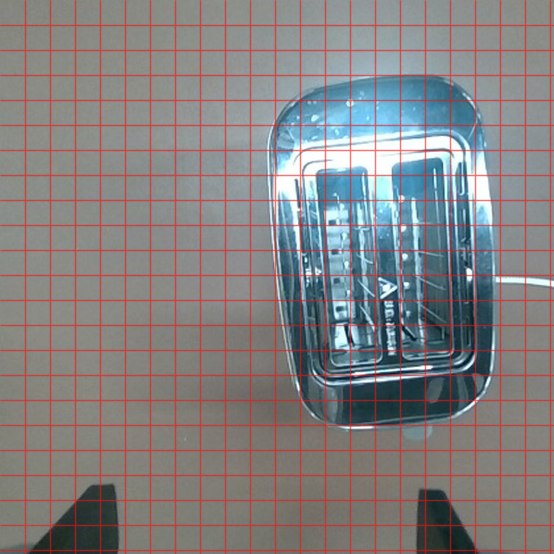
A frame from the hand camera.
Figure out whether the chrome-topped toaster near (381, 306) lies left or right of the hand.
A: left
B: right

B: right

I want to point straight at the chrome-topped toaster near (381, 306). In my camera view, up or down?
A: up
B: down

A: up

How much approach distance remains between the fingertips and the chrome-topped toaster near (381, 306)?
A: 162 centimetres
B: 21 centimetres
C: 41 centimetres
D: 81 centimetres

B: 21 centimetres

